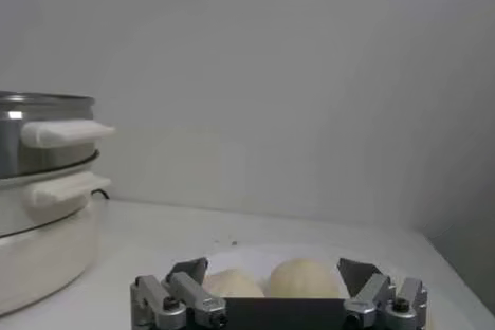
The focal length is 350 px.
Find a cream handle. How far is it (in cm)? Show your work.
Position in the image: (43, 133)
Edge pixels: (21, 136), (113, 131)
Size in pixels = √((113 − 21)² + (136 − 131)²) = 92 px
Physical size ≈ 8.7 cm
Depth = focal length × physical size / size in pixels = 350 × 8.7 / 92 = 33.1 cm
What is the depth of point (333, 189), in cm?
67.3
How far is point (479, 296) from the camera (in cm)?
68.5
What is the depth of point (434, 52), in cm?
58.8
